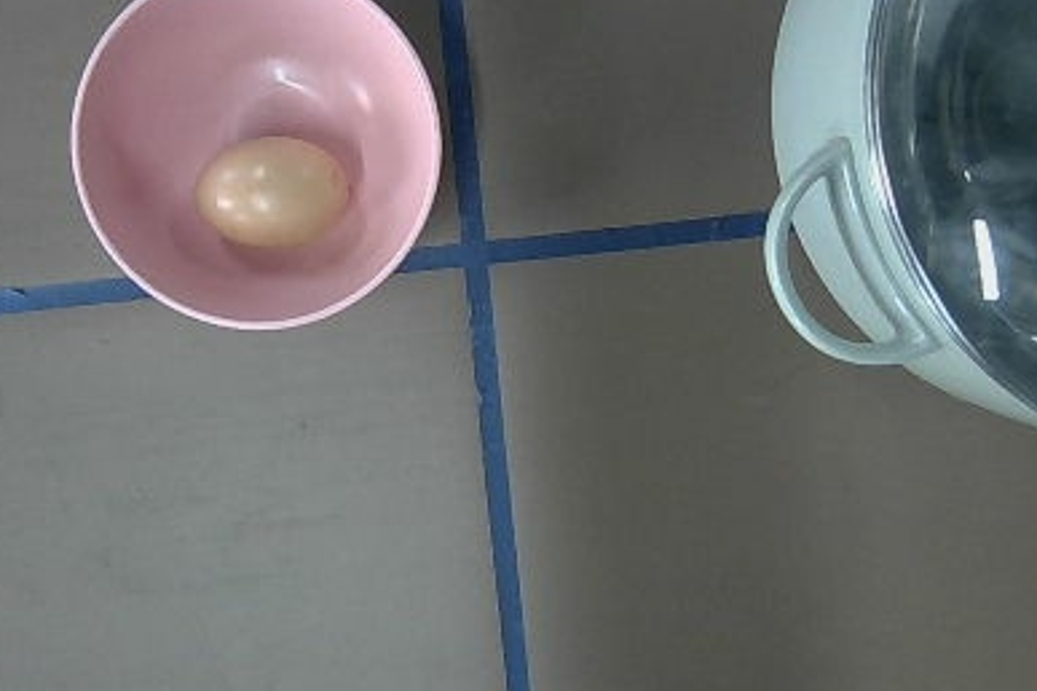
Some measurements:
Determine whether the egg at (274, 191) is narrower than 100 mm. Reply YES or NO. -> YES
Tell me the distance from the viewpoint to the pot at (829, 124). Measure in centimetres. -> Roughly 40.1 cm.
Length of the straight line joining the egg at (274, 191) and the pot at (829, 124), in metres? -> ~0.205 m
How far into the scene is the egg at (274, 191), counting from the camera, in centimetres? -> It's about 47.2 cm away.
